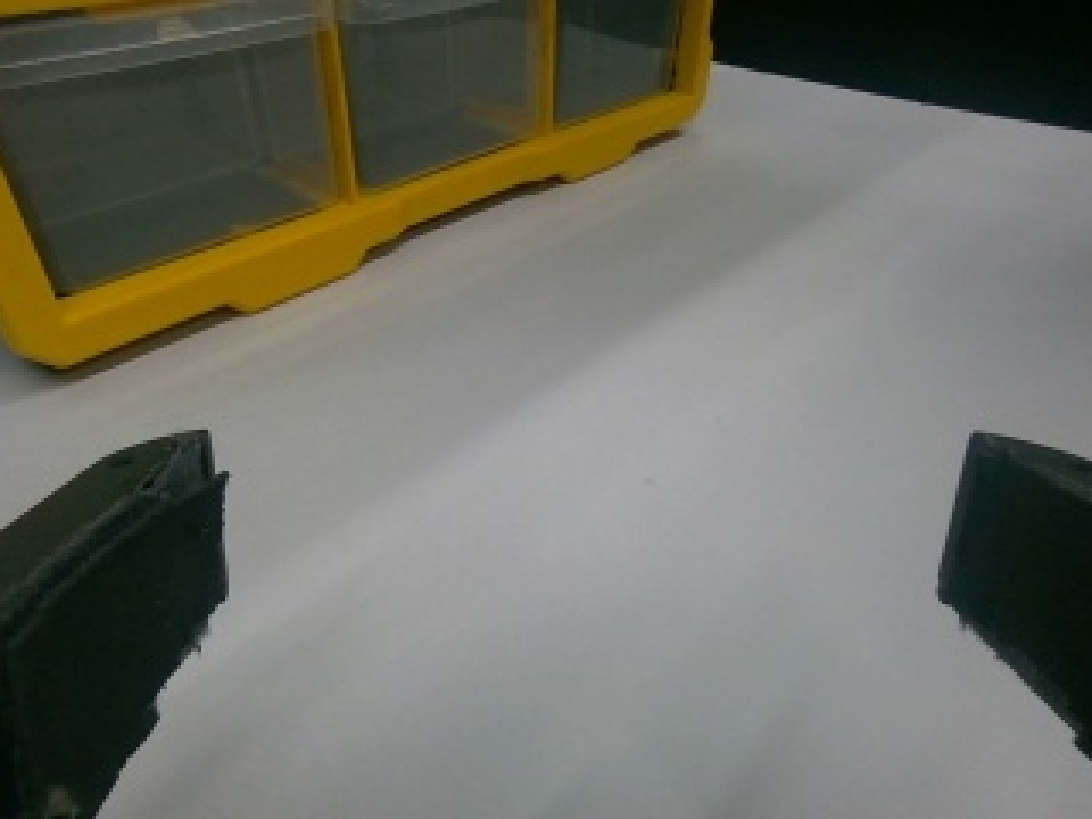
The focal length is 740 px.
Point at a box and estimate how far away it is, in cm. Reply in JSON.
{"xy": [151, 110], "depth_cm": 23.5}
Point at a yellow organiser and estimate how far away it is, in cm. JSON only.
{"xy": [155, 162], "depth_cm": 24.3}
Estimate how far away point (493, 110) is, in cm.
34.6
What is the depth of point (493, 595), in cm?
18.4
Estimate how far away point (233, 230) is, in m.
0.277
